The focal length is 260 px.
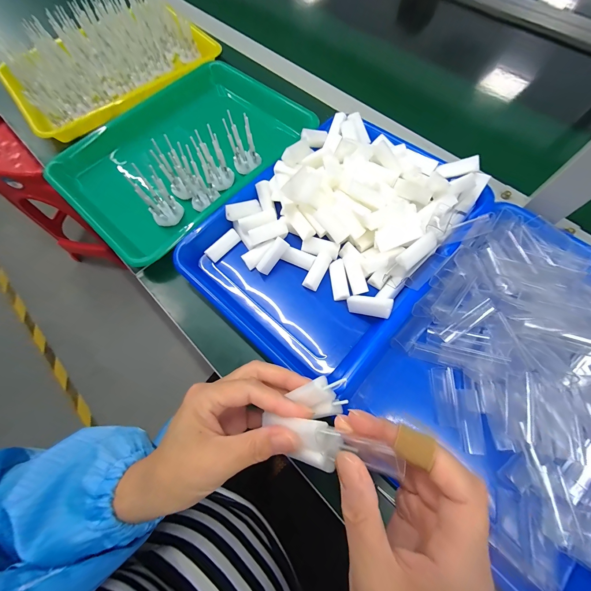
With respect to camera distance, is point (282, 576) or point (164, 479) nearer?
point (164, 479)

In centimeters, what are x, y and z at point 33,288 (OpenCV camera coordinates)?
(-108.0, -2.9, 108.8)

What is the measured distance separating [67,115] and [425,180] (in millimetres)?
549

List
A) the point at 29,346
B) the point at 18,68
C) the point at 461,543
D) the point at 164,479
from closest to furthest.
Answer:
the point at 461,543 → the point at 164,479 → the point at 18,68 → the point at 29,346

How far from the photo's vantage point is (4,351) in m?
0.991

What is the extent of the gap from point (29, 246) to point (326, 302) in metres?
1.391

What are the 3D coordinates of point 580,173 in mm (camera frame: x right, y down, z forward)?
(290, -124, 268)

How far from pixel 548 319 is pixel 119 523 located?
0.391 meters

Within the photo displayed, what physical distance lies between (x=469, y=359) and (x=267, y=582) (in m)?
0.328

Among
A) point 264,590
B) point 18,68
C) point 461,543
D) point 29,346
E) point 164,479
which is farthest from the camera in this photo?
point 29,346

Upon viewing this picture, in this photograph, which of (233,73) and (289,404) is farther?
(233,73)

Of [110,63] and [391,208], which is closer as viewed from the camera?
[391,208]

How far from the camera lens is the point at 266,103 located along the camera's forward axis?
530mm

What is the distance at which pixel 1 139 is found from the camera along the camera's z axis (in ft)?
2.457

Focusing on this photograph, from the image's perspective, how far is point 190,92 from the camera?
17.46 inches

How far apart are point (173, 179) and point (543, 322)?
0.440 metres

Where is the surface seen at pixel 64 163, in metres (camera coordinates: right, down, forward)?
(-0.326, -0.186, 0.373)

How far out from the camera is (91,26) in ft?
1.511

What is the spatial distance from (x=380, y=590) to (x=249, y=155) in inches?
17.12

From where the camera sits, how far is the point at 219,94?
47.4 centimetres

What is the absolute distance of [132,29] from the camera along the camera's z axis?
443 mm

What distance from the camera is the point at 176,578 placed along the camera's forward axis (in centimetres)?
26.0

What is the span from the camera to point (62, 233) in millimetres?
1118
